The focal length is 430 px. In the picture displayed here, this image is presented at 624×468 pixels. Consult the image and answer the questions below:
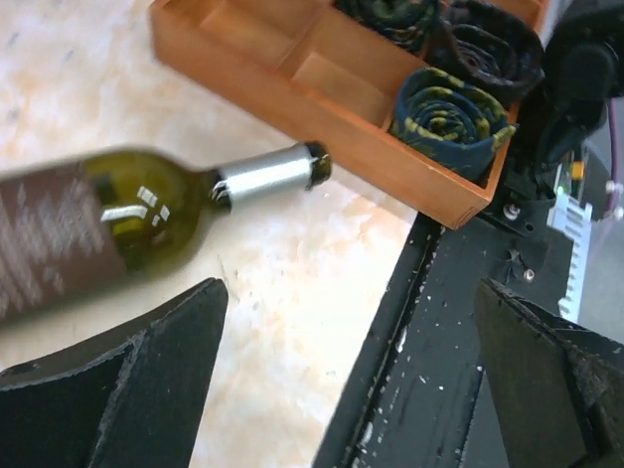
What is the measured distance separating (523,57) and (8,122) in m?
0.373

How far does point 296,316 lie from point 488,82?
21.3 cm

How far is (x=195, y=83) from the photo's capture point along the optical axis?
326mm

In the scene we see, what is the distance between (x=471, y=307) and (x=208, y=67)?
0.830 ft

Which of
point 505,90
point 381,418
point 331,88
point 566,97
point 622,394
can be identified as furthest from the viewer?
point 331,88

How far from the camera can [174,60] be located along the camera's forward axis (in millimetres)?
314

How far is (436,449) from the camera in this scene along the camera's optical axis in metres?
0.258

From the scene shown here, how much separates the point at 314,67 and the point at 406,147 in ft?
0.407

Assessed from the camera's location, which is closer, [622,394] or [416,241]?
[622,394]

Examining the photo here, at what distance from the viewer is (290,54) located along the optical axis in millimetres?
314

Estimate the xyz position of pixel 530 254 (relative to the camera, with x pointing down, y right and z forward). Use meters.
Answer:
(0.017, 0.175, 0.329)

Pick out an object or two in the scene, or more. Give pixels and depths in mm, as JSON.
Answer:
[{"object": "bottle", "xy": [118, 224], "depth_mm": 201}]

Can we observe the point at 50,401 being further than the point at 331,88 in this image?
No

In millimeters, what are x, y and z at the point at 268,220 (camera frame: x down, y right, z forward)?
(-9, -29, 296)

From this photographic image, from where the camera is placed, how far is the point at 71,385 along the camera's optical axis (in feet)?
0.231

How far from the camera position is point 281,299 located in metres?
0.276

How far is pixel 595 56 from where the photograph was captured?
251 mm

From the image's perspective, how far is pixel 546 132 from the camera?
1.040ft
